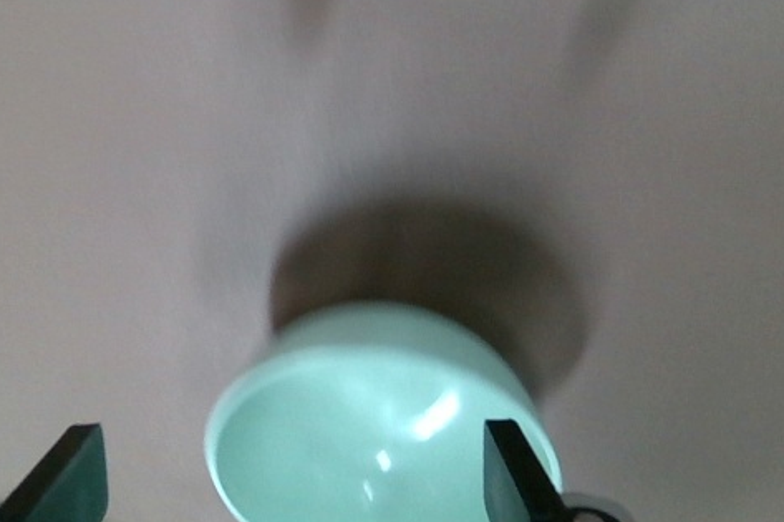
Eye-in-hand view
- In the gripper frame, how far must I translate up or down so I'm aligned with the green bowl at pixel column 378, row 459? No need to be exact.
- Measured in the wrist cam image, the green bowl at pixel column 378, row 459's vertical distance from the end effector's aim line is 0.08 metres down.
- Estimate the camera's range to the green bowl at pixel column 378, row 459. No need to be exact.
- Measured from the camera, the green bowl at pixel column 378, row 459 is 0.29 metres away.
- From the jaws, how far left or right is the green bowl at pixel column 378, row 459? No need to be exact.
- The off-center distance of the green bowl at pixel column 378, row 459 from the gripper centerline is 0.03 metres to the right.
